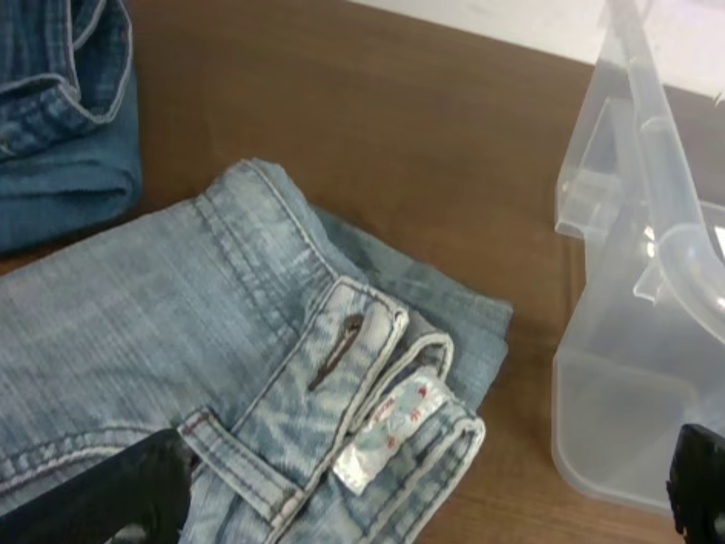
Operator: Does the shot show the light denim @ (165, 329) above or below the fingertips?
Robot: above
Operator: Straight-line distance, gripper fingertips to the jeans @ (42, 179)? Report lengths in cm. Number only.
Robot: 24.6
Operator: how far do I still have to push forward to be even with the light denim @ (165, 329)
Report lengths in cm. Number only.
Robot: 9.2
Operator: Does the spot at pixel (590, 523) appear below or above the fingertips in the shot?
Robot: below
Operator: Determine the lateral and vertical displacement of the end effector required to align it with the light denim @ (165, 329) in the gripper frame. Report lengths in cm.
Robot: 10.3 to the left, 3.0 down
